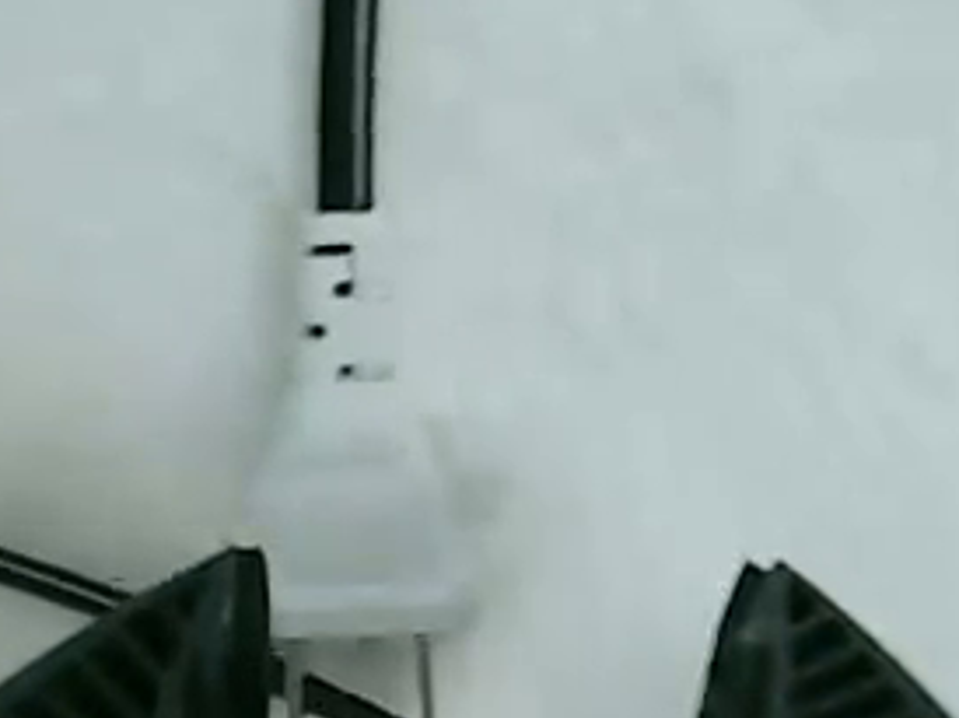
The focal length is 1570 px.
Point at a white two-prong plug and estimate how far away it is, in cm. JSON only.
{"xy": [351, 516], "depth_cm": 15.1}
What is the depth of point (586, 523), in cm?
15.0
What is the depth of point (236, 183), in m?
0.144
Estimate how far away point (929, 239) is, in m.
0.139
